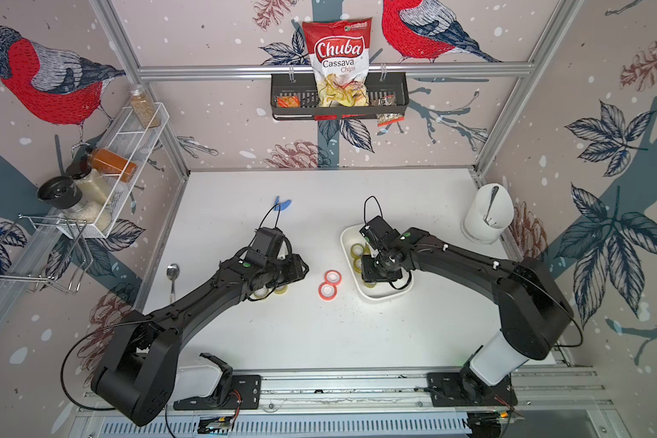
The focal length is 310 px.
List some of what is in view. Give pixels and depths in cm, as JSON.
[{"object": "metal spoon", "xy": [173, 271], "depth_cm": 94.0}, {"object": "chrome wire rack", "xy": [39, 252], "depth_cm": 59.0}, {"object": "Chuba cassava chips bag", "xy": [339, 49], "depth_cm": 81.7}, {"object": "white wire shelf", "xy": [118, 164], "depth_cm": 73.3}, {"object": "orange sauce bottle", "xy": [104, 162], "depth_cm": 72.2}, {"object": "white utensil holder", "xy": [491, 211], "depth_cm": 97.4}]
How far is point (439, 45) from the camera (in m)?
0.922
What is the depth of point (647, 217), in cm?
64.6
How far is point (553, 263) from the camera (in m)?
0.901
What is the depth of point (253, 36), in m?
0.893
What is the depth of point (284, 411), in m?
0.725
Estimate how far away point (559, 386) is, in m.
0.761
